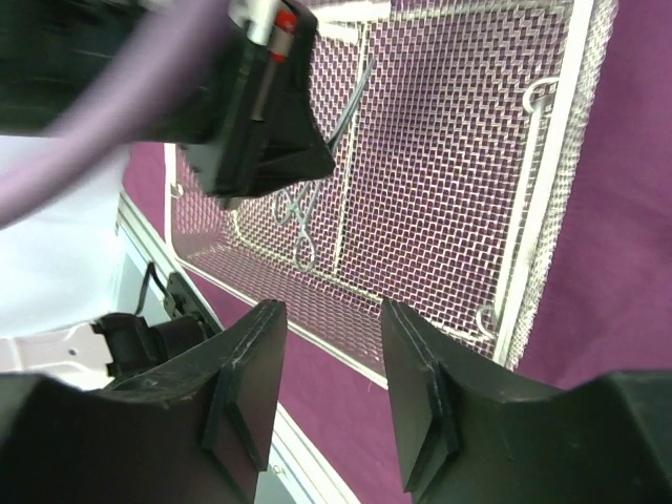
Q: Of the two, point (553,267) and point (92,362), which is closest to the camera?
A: Point (553,267)
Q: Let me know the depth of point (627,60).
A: Approx. 20.4 centimetres
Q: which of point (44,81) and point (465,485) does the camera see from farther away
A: Point (44,81)
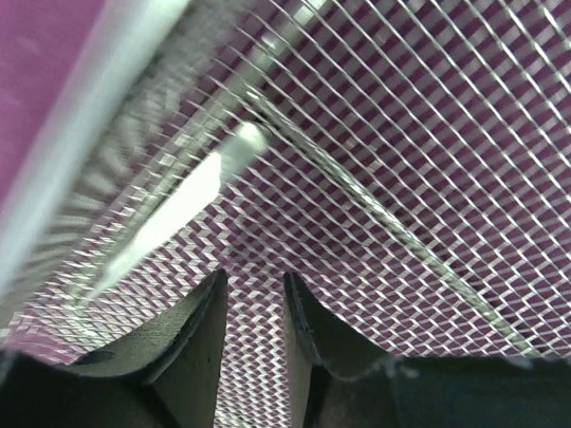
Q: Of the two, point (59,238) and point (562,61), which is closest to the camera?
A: Point (562,61)
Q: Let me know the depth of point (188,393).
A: Approx. 7.9 centimetres
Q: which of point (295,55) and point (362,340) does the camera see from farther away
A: Point (295,55)
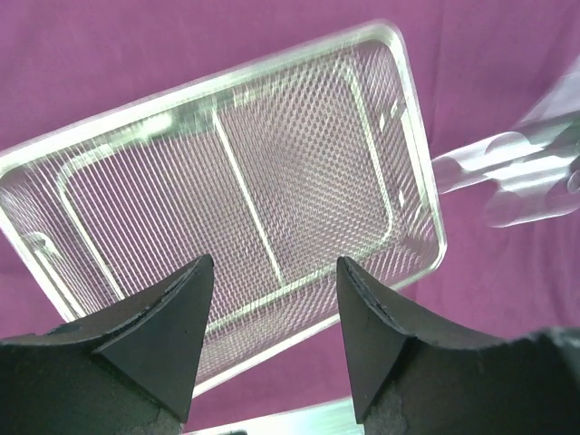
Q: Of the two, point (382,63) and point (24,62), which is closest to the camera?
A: Point (24,62)
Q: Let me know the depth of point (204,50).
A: Approx. 32.0 centimetres
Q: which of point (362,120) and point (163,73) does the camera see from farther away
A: Point (362,120)
